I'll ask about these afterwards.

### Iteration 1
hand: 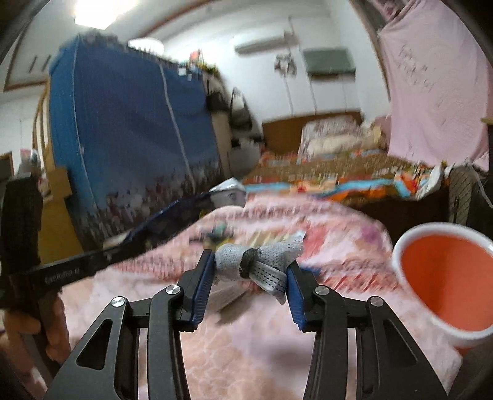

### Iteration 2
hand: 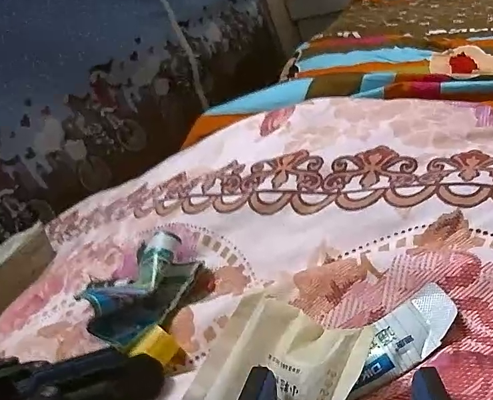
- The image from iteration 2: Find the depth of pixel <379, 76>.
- Approx. 542 mm
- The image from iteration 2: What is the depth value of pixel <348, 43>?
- Approx. 876 mm
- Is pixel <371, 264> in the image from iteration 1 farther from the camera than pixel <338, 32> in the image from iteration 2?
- No
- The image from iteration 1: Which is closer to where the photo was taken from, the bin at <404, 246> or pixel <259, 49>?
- The bin at <404, 246>
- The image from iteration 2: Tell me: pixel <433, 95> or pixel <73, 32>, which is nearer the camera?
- Pixel <433, 95>
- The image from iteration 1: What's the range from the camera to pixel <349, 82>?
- Approx. 1929 mm
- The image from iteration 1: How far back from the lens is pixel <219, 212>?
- Approx. 421 mm
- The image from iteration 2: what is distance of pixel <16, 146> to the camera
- Approx. 785 mm
